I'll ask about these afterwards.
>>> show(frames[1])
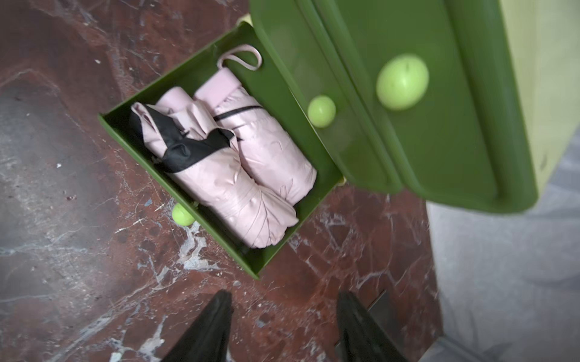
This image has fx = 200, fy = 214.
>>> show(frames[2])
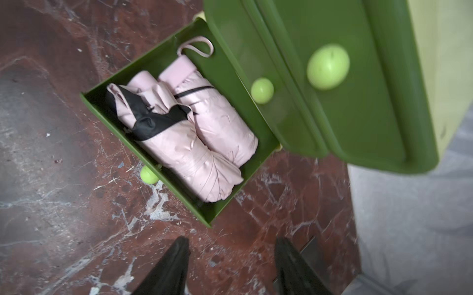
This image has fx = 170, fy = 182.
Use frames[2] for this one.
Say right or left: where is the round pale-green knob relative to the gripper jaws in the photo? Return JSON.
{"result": "right"}
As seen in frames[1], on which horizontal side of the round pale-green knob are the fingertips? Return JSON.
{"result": "left"}
